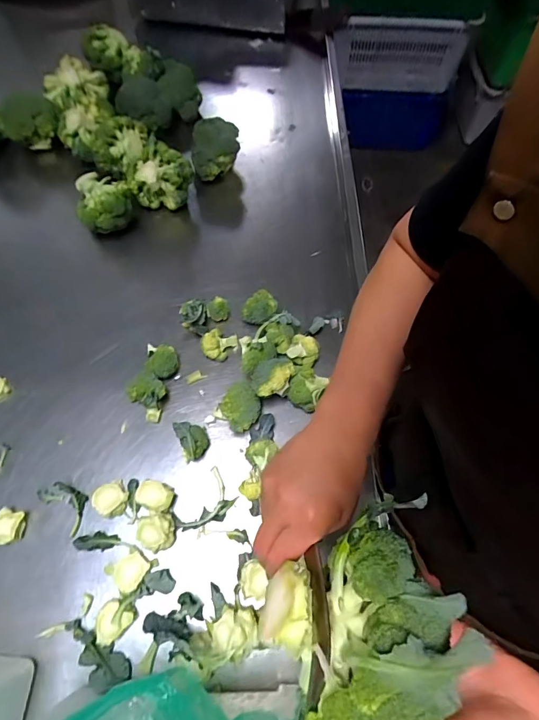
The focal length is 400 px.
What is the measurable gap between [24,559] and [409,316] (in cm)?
61.6

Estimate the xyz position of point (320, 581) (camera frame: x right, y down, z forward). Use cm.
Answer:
(3.3, 14.5, 26.2)

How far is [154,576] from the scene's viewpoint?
54.3cm

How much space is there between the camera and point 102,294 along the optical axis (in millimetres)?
741

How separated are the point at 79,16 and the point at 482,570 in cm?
171.0

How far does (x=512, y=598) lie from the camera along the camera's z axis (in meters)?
0.304

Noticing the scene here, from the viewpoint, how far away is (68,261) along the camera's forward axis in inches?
30.31

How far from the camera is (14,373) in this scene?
68.3cm

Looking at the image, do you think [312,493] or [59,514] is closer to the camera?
[312,493]

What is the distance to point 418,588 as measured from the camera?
0.801 feet

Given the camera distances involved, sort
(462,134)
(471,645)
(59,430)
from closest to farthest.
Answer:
(471,645) < (59,430) < (462,134)

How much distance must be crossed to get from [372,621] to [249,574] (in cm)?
31.7

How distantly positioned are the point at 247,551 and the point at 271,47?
4.262 ft

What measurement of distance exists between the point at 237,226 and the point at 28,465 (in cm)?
56.9

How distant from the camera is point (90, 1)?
1.256 meters

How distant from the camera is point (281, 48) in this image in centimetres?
115.2

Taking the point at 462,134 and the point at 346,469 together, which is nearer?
the point at 346,469

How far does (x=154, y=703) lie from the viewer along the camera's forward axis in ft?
1.241

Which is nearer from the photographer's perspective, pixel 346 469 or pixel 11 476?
pixel 346 469

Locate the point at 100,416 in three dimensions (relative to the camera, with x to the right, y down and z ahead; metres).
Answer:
(-0.278, 0.093, 0.658)

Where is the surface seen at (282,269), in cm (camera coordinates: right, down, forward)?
(2.5, -18.0, 79.2)

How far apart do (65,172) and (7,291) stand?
32.2cm

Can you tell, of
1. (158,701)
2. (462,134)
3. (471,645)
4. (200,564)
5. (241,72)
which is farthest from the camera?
(462,134)
